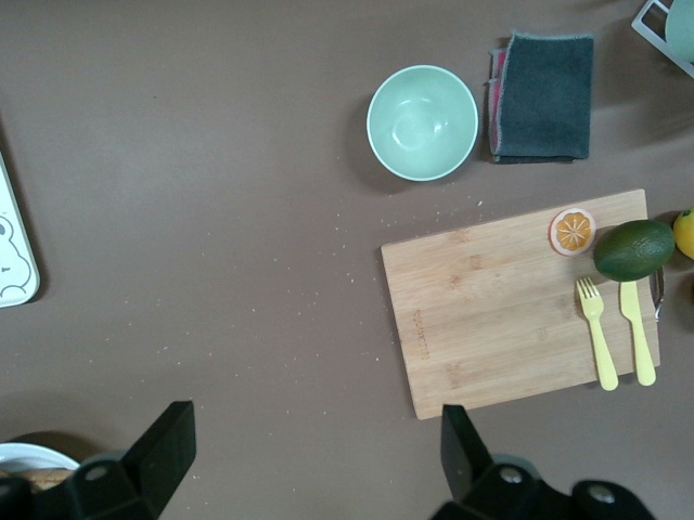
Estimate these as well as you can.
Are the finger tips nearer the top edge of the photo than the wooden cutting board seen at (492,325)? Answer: no
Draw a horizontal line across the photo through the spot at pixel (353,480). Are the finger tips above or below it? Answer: above
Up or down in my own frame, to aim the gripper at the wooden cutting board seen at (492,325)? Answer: down
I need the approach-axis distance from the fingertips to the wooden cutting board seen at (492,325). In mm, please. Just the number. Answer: 360
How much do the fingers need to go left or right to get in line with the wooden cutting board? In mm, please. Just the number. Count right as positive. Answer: 196
